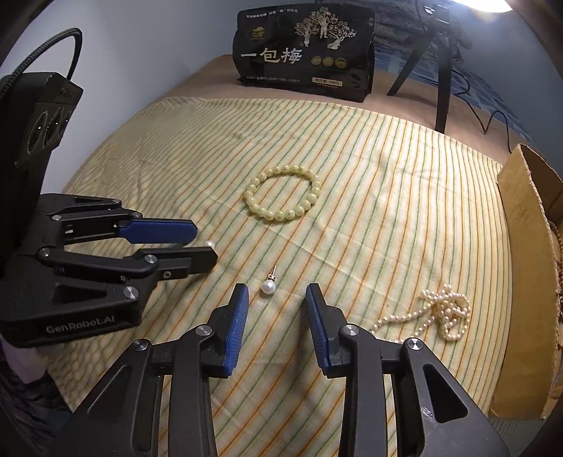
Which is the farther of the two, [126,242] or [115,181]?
[115,181]

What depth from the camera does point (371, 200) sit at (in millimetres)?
156

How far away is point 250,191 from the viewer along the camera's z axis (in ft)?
0.56

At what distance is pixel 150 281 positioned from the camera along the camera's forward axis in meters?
0.09

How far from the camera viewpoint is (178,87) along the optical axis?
0.38m

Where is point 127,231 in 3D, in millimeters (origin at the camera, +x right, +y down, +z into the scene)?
(-98, -1, 118)

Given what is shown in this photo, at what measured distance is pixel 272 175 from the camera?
18.5 cm

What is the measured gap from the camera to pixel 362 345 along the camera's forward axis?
6.7cm

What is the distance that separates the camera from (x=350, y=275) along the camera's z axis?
129 millimetres

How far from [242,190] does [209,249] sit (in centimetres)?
6.8

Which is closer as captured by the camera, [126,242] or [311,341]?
[311,341]

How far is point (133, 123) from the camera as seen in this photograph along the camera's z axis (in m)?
0.30

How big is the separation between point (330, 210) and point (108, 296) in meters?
0.15

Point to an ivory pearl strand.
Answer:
(443, 311)

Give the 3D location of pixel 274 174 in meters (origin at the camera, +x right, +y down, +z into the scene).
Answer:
(-0.002, -0.051, 0.185)

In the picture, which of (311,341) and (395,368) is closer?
(395,368)

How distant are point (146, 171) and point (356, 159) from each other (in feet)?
0.76

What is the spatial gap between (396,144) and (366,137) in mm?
34
